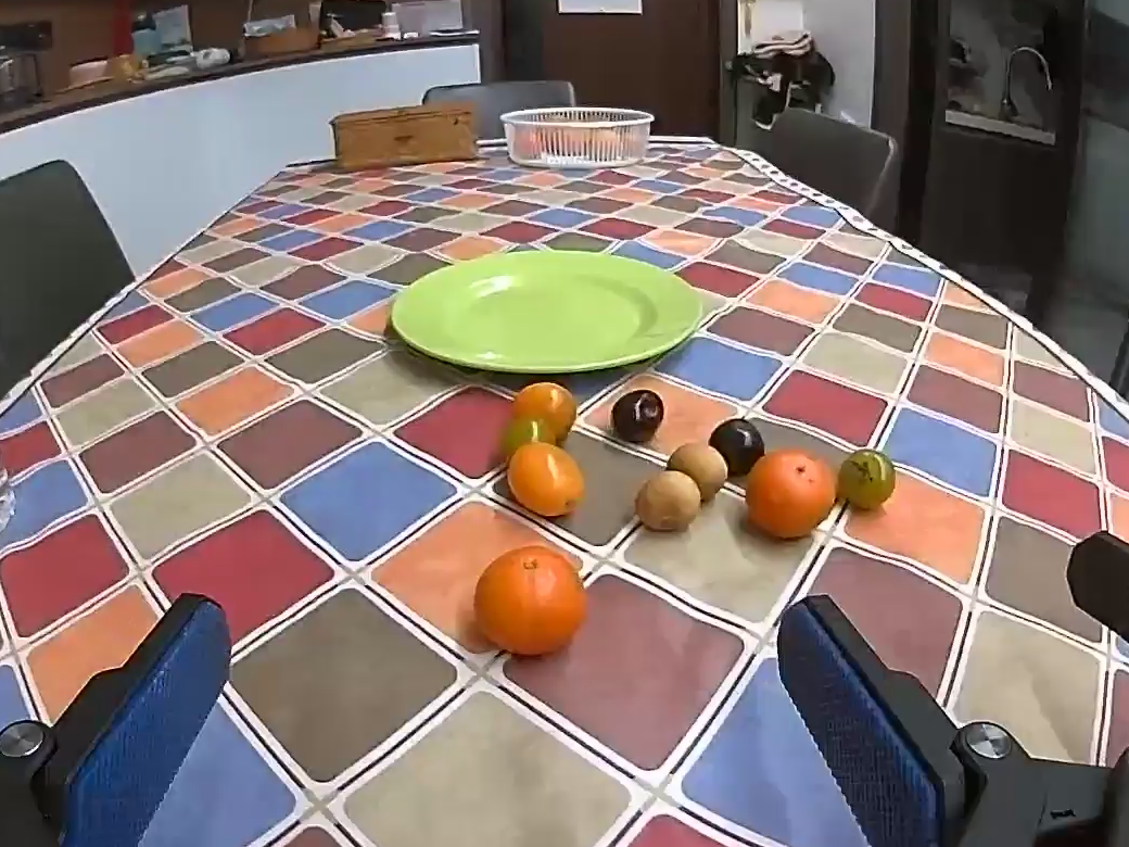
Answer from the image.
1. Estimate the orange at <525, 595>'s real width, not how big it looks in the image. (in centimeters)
3.9 centimeters
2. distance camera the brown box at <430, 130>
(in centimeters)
108.6 centimeters
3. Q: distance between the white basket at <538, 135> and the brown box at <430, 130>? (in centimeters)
20.2 centimeters
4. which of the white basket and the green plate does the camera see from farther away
The white basket
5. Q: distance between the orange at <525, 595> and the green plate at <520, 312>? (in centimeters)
30.3 centimeters
